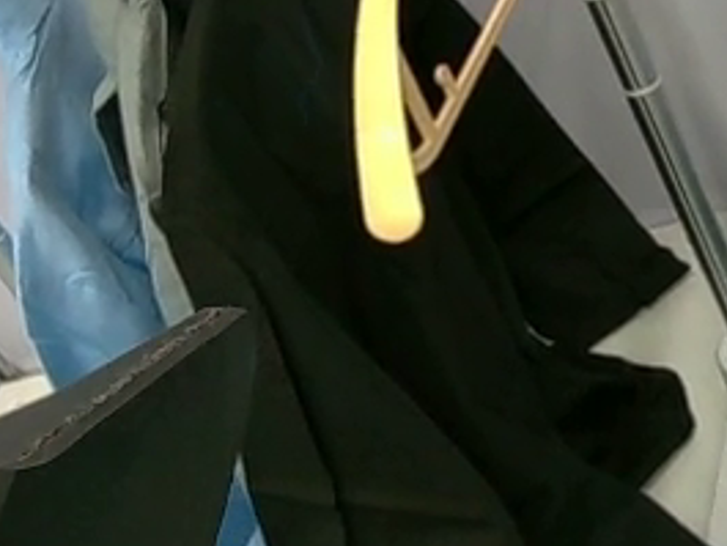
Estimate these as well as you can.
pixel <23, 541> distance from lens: 0.093 m.
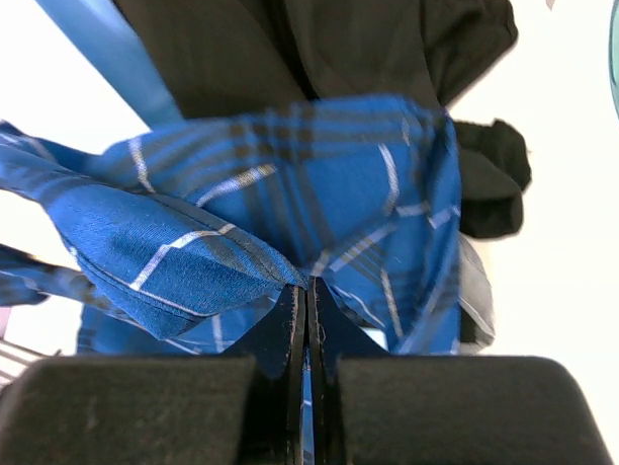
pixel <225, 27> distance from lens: 0.191 m.
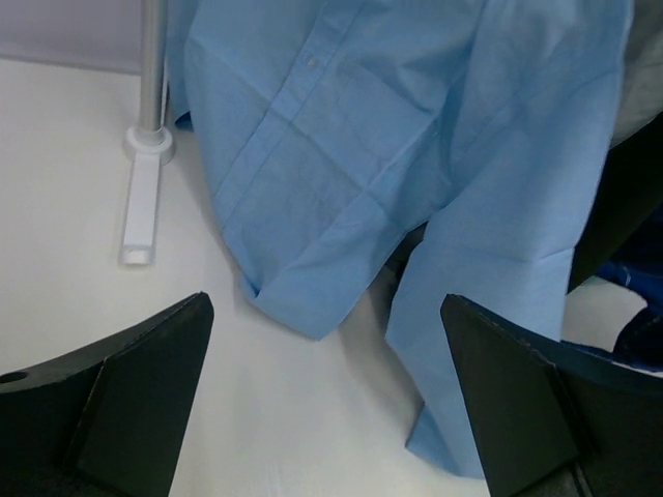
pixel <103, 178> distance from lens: 0.488 m.
